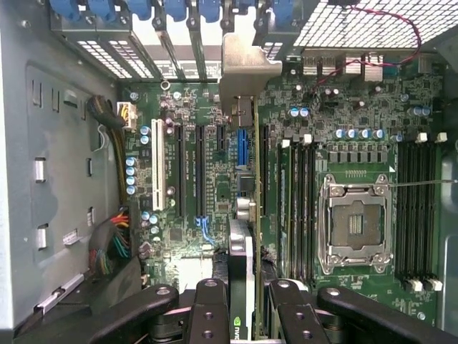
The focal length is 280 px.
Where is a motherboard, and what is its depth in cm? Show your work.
Pixel: (348, 221)
Opposite edges: (130, 201), (436, 198)
Apparent size = sqrt((436 - 130)^2 + (201 - 198)^2) = 306 px
Physical size ≈ 31.0 cm
Distance = focal length * physical size / apparent size = 280 * 31.0 / 306 = 28.4 cm
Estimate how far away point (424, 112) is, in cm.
27.8
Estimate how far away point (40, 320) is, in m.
0.149
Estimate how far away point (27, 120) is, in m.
0.149
